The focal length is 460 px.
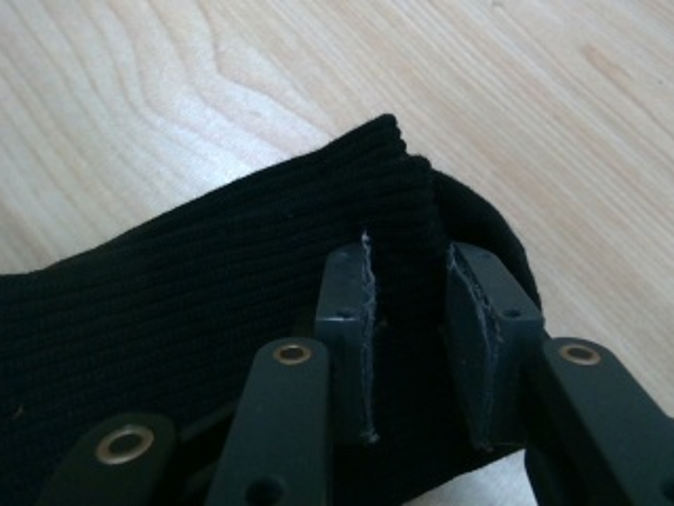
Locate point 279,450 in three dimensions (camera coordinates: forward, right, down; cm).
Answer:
(5.1, -0.6, 2.2)

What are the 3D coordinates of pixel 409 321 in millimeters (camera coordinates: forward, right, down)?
(97, 16, 15)

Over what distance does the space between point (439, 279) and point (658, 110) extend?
116mm

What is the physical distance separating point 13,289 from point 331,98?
101 millimetres

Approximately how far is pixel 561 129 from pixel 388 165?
0.266 ft

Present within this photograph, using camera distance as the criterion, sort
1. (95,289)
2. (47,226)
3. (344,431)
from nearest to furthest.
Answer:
(344,431) < (95,289) < (47,226)

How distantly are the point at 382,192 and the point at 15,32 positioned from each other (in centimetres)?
14.0

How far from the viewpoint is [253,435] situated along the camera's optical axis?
0.05 m

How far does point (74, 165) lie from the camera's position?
0.14 m

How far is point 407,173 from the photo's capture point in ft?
0.32

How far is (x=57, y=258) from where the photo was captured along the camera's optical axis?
0.13 meters

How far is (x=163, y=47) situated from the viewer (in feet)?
0.51

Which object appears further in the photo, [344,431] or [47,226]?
[47,226]

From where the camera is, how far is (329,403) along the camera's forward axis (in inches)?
2.37

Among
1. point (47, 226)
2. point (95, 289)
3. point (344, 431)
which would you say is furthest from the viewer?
point (47, 226)

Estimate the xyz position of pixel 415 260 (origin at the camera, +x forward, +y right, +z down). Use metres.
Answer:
(0.099, 0.017, 0.002)

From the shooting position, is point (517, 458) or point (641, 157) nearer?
point (517, 458)

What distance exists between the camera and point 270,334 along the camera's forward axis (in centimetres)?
9.6

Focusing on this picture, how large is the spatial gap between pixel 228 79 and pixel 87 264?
0.08 metres

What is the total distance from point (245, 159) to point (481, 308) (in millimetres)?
90

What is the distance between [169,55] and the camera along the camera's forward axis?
0.15 m

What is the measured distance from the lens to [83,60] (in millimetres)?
152

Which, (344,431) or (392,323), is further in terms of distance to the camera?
(392,323)
